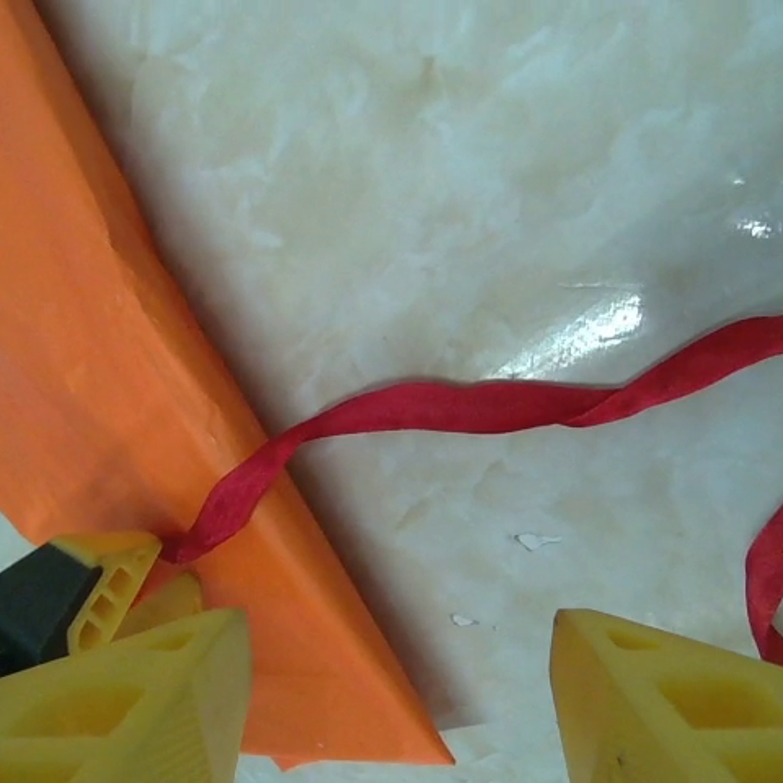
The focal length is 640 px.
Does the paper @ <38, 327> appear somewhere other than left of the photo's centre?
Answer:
no
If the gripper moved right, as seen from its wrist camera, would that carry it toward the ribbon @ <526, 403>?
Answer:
yes
